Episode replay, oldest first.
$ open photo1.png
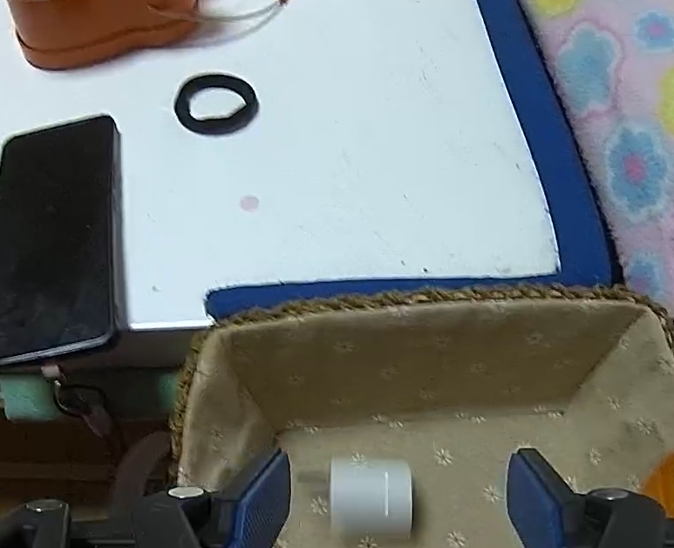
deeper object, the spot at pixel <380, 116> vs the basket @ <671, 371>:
The spot at pixel <380, 116>
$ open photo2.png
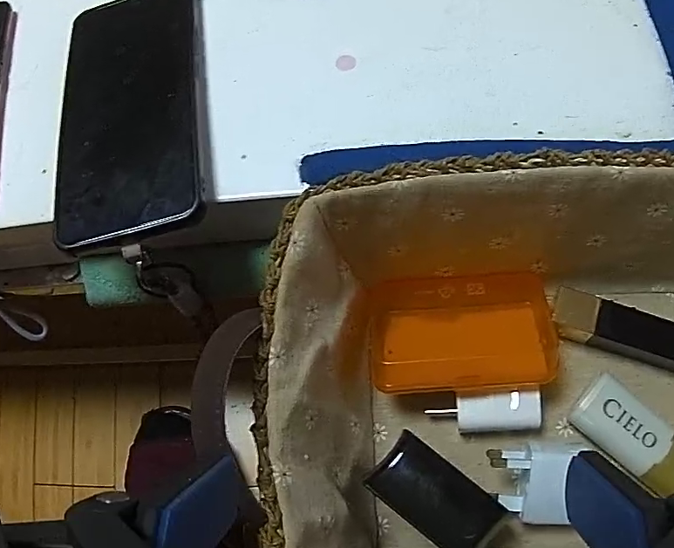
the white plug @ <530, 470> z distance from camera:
10.4 inches
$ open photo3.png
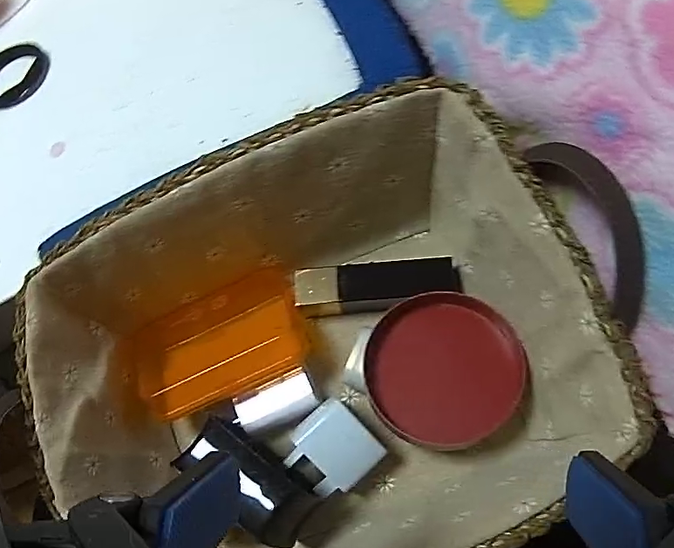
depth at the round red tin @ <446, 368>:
11.8 inches
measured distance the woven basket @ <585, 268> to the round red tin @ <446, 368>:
3.5 inches
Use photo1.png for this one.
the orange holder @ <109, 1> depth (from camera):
15.3 inches
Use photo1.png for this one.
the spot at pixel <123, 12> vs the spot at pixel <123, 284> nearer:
The spot at pixel <123, 284>
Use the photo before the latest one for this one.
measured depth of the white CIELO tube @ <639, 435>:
10.8 inches
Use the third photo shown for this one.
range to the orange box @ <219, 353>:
12.7 inches
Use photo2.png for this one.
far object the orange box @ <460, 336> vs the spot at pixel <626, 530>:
The orange box @ <460, 336>
